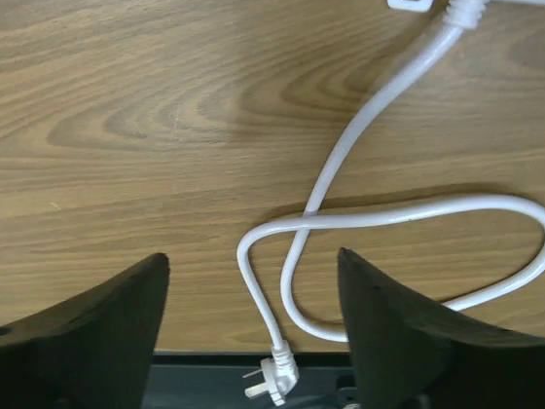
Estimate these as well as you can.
- Check whether point (122,119) lies at a greater depth than point (489,3). Return a boolean.
- True
- What's the as-the-crow-flies distance from point (65,134) to point (542,128) in meters?
- Approx. 0.228 m.
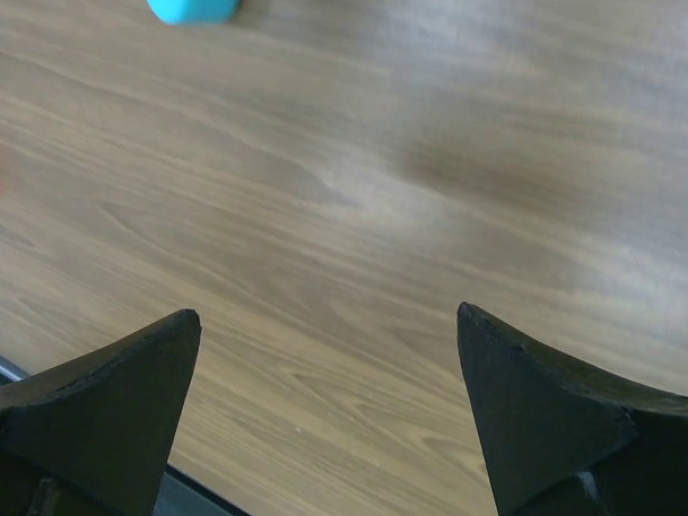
- Check whether point (632,491) lies at a greater depth than point (348,66). Return a boolean.
- False
- What's the as-the-crow-flies distance from point (563,198) to point (282,207) in meters?
- Approx. 0.138 m.
